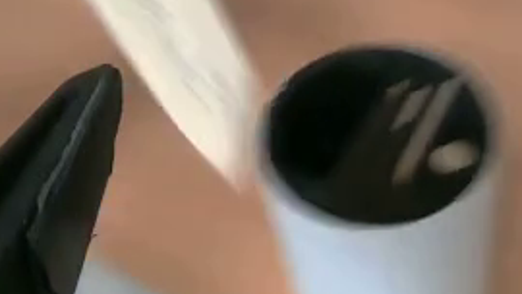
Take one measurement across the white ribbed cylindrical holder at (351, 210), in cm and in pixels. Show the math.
Real size: about 12.8 cm
Edges: (271, 215), (493, 203)
Apparent size = sqrt((493 - 271)^2 + (215 - 203)^2) = 222 px
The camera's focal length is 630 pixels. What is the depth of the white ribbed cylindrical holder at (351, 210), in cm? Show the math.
Distance = focal length * real size / apparent size = 630 * 12.8 / 222 = 36.3 cm
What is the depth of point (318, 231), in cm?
34.9
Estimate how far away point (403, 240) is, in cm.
34.6
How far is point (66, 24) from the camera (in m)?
0.89
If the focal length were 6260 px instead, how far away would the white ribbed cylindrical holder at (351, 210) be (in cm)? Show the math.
Distance = focal length * real size / apparent size = 6260 * 12.8 / 222 = 360.9 cm
